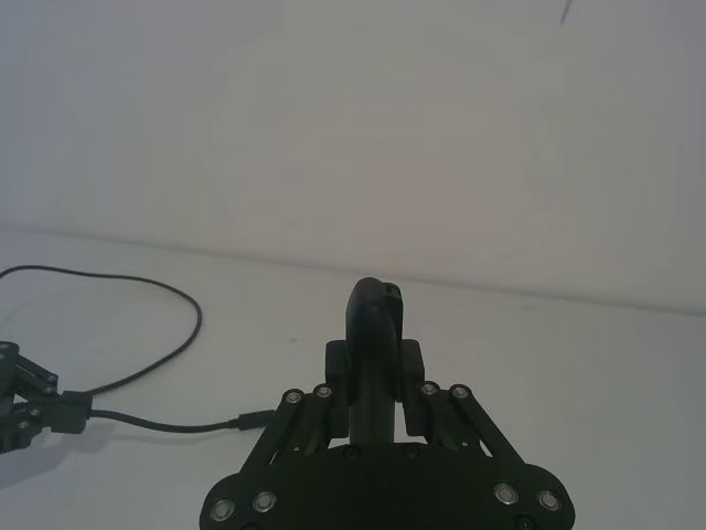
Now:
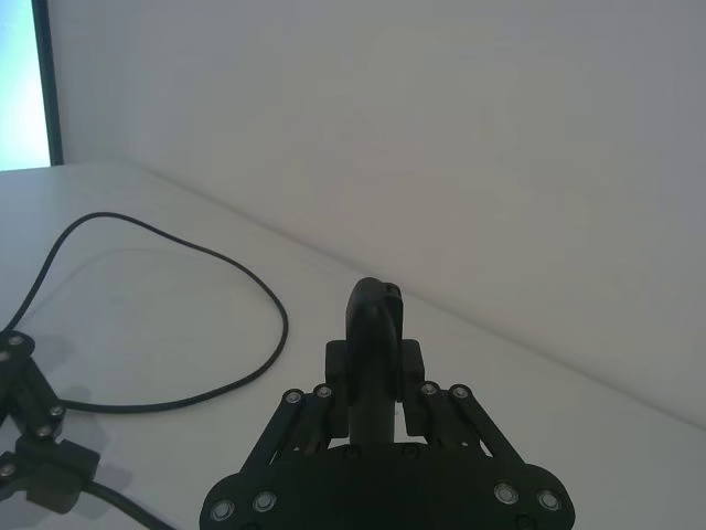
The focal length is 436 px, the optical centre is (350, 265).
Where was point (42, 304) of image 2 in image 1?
out of view
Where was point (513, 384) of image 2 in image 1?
hidden
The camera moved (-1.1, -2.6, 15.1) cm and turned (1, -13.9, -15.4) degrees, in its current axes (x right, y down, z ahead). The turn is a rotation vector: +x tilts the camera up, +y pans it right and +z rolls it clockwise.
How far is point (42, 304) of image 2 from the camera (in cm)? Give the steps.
Same point in image 1: out of view, so can't triangulate
Estimated depth: about 37.9 cm
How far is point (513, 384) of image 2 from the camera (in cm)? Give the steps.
Same point in image 1: hidden, so can't triangulate
Estimated depth: about 41.5 cm
